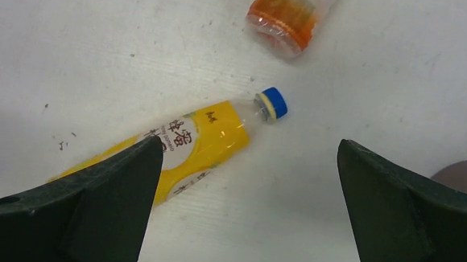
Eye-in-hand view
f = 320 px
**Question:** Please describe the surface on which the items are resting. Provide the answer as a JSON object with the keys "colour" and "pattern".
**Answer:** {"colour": "pale grey or off-white", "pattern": "small scattered specks"}

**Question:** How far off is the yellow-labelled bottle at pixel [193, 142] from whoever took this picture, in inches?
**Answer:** Approximately 10.4 in.

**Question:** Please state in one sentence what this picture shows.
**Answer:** The picture shows a yellow bottle with a blue cap lying on a pale, speckled surface, with an orange-coloured object near the top edge, part of a dark rounded object at the right edge, and two black gripper fingers in the lower corners.

